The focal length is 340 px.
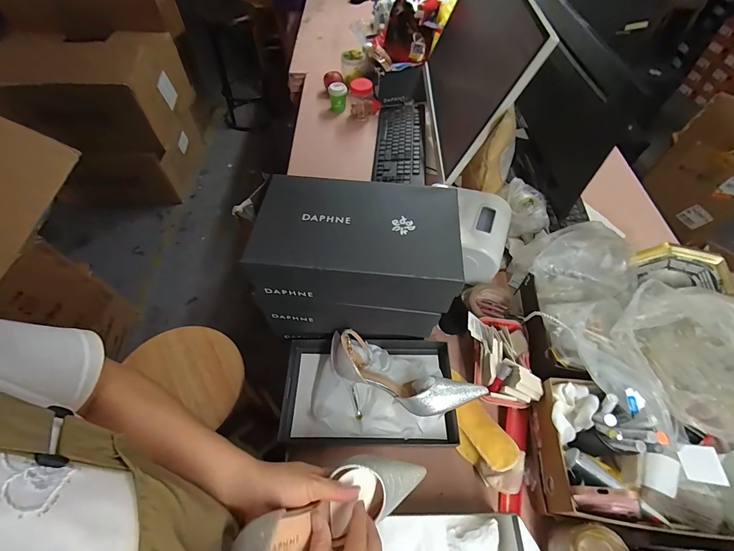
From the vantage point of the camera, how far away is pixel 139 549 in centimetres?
21.6

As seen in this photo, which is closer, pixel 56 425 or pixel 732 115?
pixel 56 425

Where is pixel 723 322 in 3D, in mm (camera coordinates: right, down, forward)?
(550, 72, 525)

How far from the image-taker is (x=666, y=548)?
1.375ft

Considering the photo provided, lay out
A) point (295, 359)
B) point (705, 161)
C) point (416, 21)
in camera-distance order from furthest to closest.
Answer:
point (705, 161)
point (416, 21)
point (295, 359)

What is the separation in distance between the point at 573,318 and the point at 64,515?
66.5cm

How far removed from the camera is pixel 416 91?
1150mm

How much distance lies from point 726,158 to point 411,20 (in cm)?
143.1

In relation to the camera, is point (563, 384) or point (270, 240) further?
point (563, 384)

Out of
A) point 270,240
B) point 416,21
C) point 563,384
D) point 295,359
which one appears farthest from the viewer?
point 416,21

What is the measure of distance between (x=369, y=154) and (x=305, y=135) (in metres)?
0.288

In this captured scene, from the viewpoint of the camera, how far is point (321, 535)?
1.134 feet

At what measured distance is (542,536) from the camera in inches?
20.72

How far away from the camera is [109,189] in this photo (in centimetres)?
152.3

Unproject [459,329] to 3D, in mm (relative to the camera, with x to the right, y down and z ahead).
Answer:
(190, 111, 702)

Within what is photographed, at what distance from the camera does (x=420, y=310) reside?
0.522m

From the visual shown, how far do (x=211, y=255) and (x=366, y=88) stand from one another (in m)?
1.085

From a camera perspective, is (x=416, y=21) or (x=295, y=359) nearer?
(x=295, y=359)

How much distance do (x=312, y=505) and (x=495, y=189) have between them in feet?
2.581

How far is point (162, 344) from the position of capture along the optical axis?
0.791 m

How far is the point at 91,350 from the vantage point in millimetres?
305

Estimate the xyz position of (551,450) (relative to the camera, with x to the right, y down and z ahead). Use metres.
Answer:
(0.287, 0.272, 0.529)

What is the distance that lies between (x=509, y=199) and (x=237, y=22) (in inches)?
65.30
